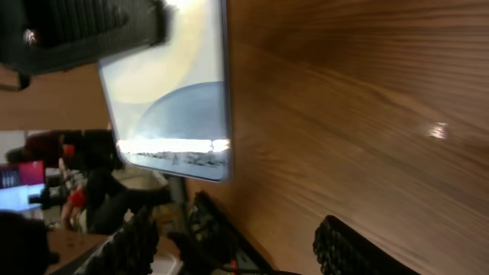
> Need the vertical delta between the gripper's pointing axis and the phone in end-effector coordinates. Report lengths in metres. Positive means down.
-0.046
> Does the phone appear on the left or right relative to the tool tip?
left
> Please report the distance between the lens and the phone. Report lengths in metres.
0.118
